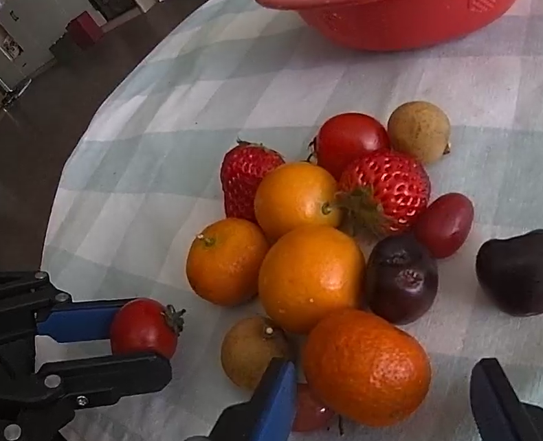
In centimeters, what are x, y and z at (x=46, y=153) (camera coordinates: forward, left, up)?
(223.0, 135.8, 41.2)

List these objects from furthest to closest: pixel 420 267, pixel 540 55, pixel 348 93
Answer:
pixel 348 93, pixel 540 55, pixel 420 267

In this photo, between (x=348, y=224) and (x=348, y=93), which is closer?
(x=348, y=224)

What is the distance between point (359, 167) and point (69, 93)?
3.076 metres

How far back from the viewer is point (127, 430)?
0.570ft

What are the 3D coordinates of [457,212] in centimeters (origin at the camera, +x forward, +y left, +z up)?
(13.9, -6.5, 0.4)

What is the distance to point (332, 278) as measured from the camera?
5.33 inches

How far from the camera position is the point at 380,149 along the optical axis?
170mm

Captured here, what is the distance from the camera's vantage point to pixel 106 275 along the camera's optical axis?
0.829 ft

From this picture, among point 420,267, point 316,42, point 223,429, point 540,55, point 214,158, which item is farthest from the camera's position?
point 316,42

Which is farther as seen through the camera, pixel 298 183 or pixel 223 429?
pixel 298 183

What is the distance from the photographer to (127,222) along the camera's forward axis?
0.271 meters

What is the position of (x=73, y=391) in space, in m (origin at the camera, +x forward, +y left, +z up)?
(0.138, 0.079, -0.060)

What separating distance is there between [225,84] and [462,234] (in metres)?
0.227

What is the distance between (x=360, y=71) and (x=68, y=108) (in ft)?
8.897

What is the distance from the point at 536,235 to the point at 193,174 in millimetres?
199

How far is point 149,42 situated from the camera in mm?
2252

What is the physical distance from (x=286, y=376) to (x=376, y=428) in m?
0.042

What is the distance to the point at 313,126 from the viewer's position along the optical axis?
0.230 meters

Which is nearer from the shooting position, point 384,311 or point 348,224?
point 384,311

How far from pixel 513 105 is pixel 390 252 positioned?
0.343 feet

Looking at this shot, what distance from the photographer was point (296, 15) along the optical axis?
327 mm

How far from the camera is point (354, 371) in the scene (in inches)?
4.23
